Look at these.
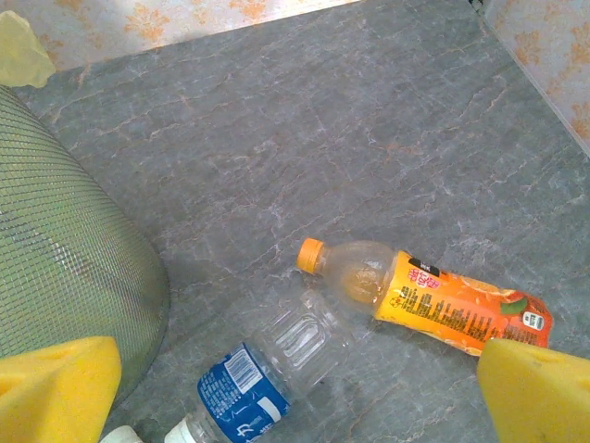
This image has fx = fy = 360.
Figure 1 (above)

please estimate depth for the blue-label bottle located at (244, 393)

26.0 centimeters

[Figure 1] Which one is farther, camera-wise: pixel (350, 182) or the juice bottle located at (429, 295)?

Pixel (350, 182)

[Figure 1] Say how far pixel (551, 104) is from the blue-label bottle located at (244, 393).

46.9 centimeters

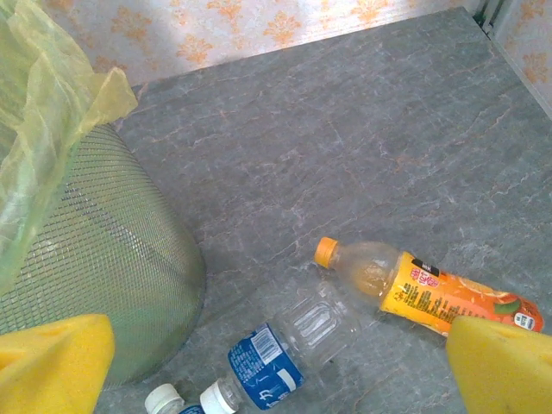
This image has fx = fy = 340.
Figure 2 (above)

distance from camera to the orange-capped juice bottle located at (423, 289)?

30.6 centimeters

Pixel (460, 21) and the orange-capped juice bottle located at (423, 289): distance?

46.9 centimeters

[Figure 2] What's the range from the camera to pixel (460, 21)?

54.0 centimeters

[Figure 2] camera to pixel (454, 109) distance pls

46.4 centimeters

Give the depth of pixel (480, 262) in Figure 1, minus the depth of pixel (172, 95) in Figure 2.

-19.0 centimeters

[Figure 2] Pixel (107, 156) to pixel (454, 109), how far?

44.6 centimeters

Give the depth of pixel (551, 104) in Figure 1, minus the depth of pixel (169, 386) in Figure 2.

9.8 centimeters

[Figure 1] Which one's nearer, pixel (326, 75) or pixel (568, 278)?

Pixel (568, 278)

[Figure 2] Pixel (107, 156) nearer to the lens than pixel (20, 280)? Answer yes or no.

No

